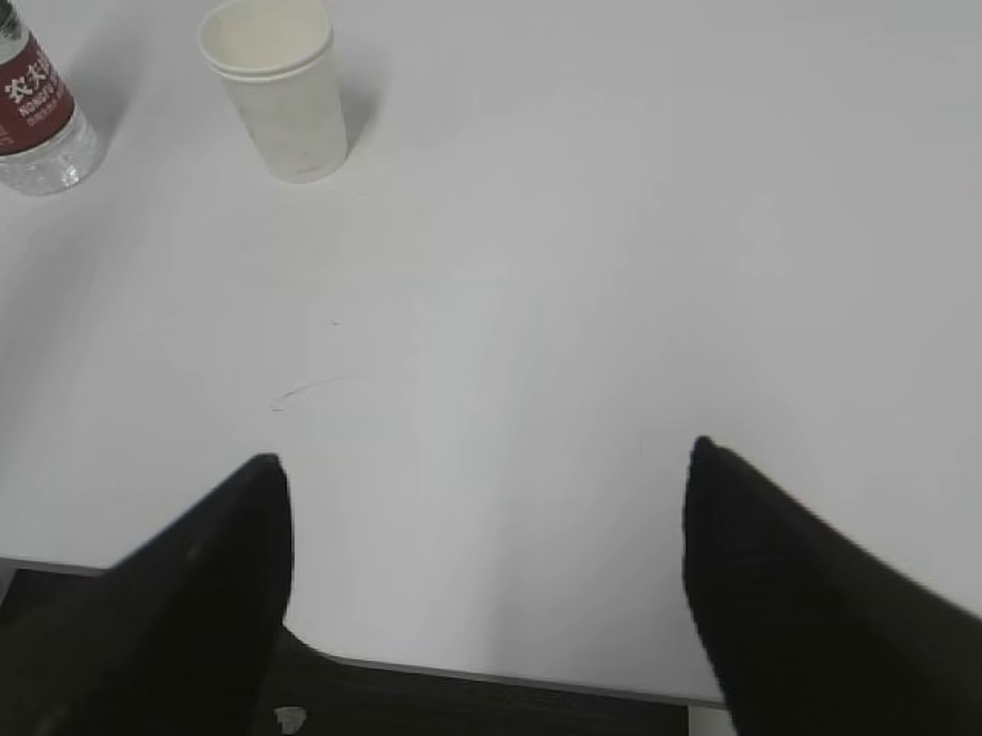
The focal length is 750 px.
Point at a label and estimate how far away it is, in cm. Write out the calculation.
Location: (36, 98)
Endpoints: (37, 43), (37, 144)
Apparent size = 144 − 43 = 101 px
Actual size ≈ 5.7 cm
Depth = focal length × actual size / apparent size = 750 × 5.7 / 101 = 42.3 cm
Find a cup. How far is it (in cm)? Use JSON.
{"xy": [267, 46], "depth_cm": 44.7}
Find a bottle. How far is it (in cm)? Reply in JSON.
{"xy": [49, 144], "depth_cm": 45.3}
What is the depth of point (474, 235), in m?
0.436
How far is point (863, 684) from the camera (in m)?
0.069
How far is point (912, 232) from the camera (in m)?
0.416
